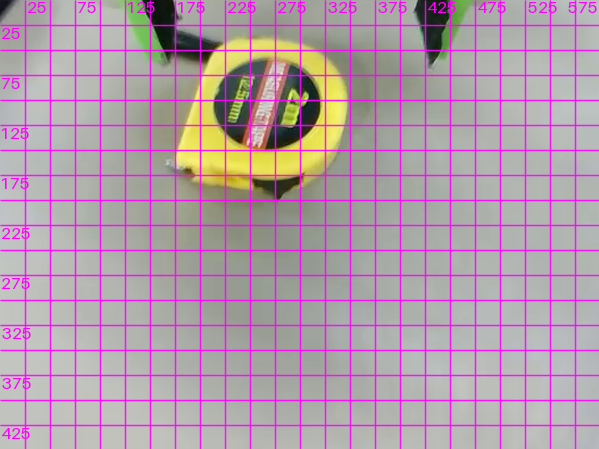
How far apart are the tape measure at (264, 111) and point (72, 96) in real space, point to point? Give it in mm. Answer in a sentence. That's roughly 97 millimetres.
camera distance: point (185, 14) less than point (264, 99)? No
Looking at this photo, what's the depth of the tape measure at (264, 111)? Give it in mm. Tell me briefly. 155 millimetres.
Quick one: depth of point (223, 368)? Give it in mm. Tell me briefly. Around 151 millimetres.
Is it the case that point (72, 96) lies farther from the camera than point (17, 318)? Yes
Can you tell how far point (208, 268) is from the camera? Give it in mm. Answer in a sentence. I'd estimate 161 millimetres.
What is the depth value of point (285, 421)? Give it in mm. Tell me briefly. Close to 147 millimetres.
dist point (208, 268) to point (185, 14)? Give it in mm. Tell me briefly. Roughly 123 millimetres.
